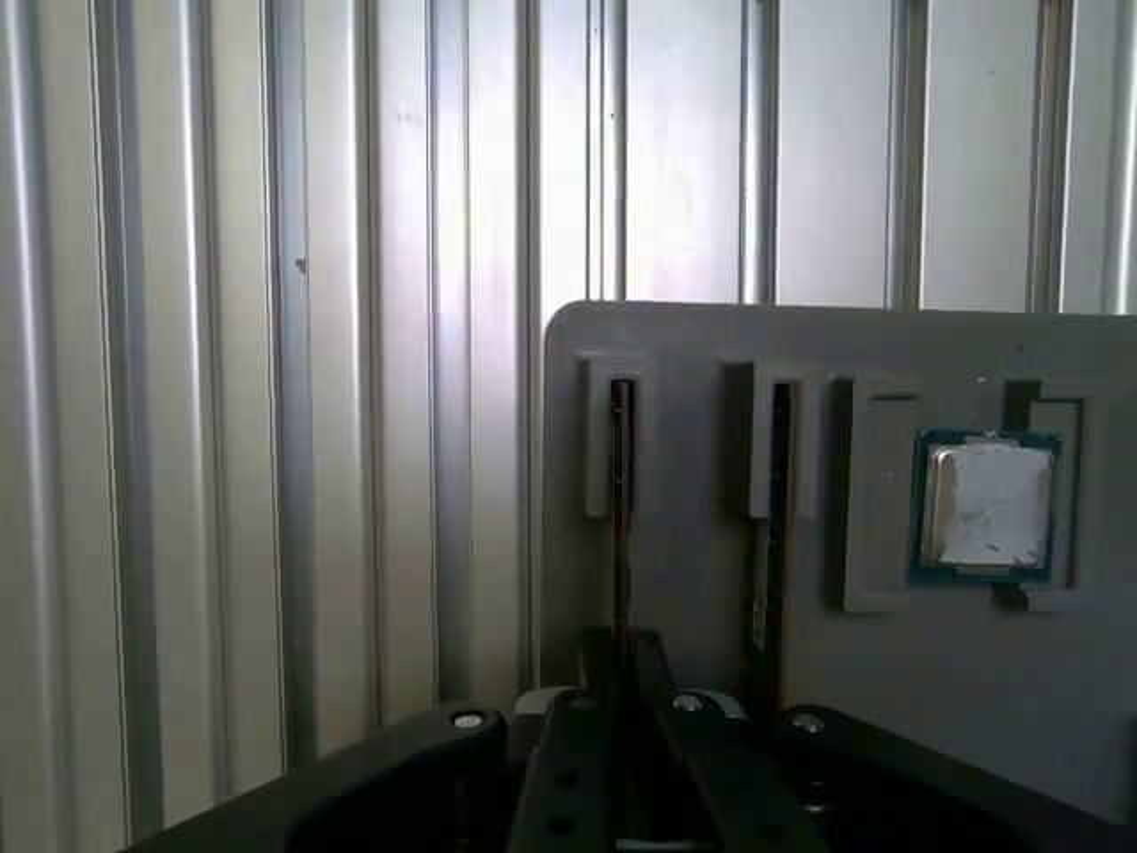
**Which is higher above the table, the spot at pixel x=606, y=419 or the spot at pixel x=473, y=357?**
spot at pixel x=606, y=419

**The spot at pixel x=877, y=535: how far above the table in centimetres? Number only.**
1.7

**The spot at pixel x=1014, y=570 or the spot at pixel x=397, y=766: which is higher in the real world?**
spot at pixel x=397, y=766

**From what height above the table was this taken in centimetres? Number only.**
17.9

